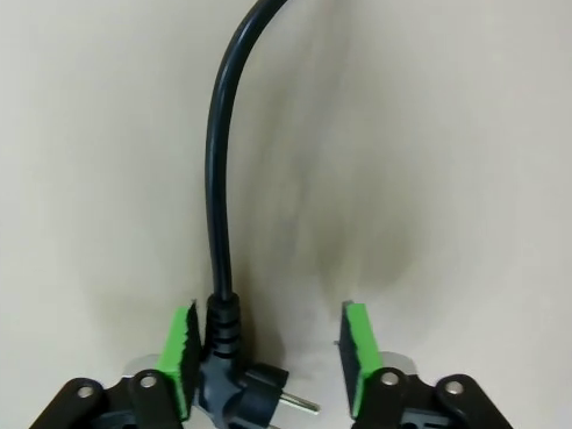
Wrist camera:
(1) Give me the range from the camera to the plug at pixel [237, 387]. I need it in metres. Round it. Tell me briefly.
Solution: Estimated at 0.16 m.
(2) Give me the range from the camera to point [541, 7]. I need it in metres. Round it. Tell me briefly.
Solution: Estimated at 0.13 m.
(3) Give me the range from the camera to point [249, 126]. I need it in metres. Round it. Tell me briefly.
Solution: Estimated at 0.15 m.
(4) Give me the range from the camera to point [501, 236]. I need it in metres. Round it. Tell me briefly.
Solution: Estimated at 0.16 m.
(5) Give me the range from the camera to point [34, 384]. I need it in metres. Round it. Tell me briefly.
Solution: Estimated at 0.18 m.
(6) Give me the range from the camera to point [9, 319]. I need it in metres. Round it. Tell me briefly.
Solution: Estimated at 0.17 m.
